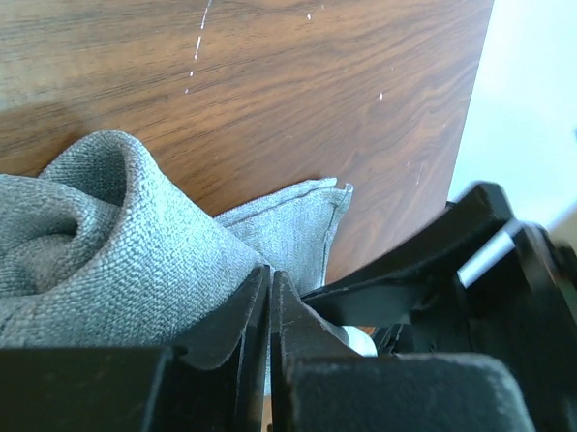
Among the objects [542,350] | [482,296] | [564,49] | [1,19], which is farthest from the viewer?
[564,49]

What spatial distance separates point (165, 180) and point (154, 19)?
0.138ft

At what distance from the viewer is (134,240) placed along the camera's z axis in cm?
8.3

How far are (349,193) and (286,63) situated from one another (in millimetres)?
103

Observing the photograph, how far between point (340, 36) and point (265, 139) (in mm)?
70

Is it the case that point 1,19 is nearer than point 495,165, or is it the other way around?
point 1,19

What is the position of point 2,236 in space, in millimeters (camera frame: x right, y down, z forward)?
(-60, 4, 79)

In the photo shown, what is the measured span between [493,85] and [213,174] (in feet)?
1.927

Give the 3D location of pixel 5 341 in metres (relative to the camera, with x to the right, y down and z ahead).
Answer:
(-0.051, 0.023, 0.068)

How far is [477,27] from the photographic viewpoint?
17.26 inches

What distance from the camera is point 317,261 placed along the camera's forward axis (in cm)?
22.3

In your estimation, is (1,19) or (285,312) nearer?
(1,19)

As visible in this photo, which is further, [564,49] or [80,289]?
[564,49]

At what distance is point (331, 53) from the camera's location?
0.178m

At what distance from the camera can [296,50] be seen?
0.506 ft

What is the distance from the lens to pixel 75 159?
88 mm

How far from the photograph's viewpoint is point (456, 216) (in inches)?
6.11

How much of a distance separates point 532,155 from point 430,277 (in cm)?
54.4

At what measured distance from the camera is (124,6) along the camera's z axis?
0.297ft

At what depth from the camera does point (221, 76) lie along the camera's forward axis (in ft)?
0.405

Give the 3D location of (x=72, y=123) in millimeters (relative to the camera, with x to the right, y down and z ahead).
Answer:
(-51, -22, 88)

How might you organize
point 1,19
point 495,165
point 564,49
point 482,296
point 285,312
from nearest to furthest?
point 1,19 → point 285,312 → point 482,296 → point 564,49 → point 495,165

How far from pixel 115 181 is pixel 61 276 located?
0.028m
